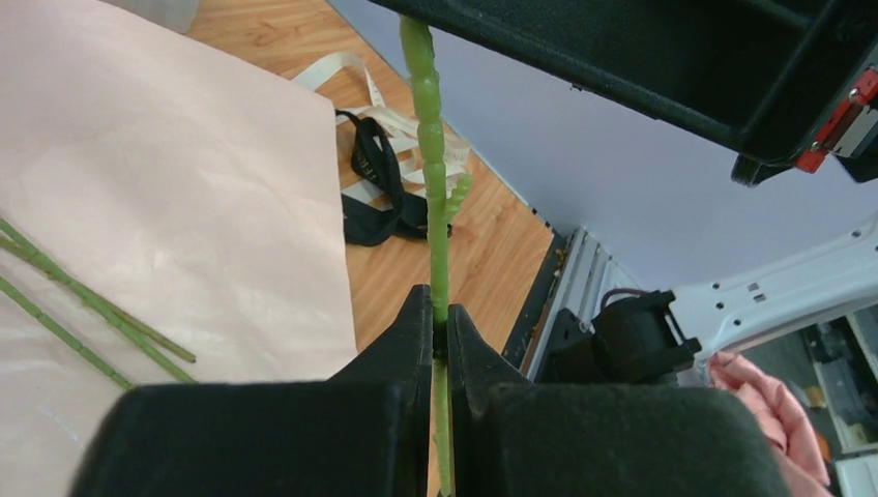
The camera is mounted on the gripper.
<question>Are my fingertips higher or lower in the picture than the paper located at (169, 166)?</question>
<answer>lower</answer>
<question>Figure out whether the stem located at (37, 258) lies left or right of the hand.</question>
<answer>left</answer>
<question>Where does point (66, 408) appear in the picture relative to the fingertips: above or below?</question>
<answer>below</answer>
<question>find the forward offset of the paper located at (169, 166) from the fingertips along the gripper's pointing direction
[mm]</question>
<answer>around 185 millimeters</answer>
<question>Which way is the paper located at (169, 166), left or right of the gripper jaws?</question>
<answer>left</answer>
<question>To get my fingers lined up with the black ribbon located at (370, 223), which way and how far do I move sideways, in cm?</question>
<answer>7.9 centimeters left</answer>
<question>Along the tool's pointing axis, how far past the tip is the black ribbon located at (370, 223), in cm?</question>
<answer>around 22.2 centimeters</answer>
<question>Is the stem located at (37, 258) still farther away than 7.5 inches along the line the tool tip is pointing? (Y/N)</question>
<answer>N</answer>
